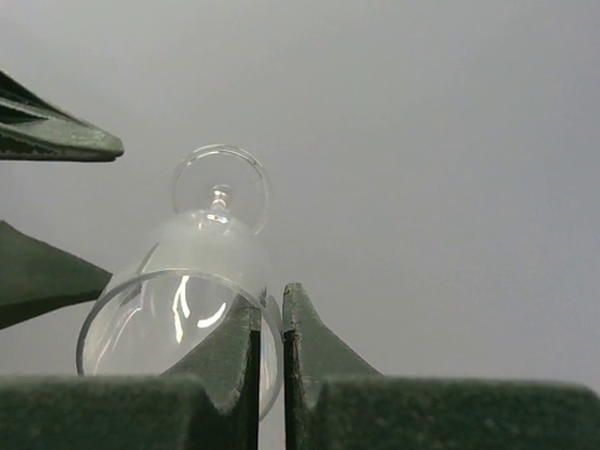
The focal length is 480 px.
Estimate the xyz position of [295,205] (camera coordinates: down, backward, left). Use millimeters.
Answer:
(-26, -639, 7)

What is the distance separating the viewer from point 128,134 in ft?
2.185

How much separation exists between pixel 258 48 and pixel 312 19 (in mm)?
82

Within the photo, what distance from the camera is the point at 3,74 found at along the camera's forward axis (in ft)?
0.681

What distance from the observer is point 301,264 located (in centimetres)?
63.0

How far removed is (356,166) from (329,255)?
12.2cm

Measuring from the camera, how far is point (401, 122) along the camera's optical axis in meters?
0.636

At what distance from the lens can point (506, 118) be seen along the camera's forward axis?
623mm

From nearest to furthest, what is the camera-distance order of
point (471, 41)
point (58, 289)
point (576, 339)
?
point (58, 289) → point (576, 339) → point (471, 41)

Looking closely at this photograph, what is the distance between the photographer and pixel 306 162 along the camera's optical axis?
2.107 ft

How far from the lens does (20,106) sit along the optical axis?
201 mm

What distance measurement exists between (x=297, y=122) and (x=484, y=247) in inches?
11.35

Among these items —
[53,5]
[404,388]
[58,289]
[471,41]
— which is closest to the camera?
[404,388]

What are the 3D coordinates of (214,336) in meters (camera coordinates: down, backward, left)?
(0.023, -0.099, 0.018)

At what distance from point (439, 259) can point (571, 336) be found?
179 mm

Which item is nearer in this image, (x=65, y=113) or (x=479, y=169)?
(x=65, y=113)

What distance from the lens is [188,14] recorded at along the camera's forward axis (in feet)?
2.225

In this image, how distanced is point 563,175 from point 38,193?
2.310ft

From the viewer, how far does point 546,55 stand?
623mm

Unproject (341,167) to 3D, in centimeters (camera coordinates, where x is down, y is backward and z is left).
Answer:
(-7.5, -63.8, -5.4)

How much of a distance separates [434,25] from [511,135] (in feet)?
0.570

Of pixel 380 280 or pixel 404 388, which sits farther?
pixel 380 280
